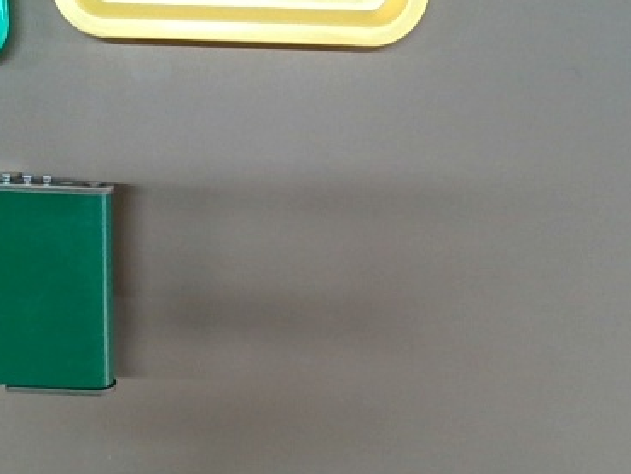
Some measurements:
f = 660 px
Input: the camera and pixel column 147, row 123 more than 80 cm apart?
Output: no
Input: What is the distance between the camera and pixel column 377, row 5 in cm? Just the number.
Output: 49.9
Input: Depth ordering question: pixel column 439, row 445 in front of pixel column 118, row 162 relative to the camera?
Output: no
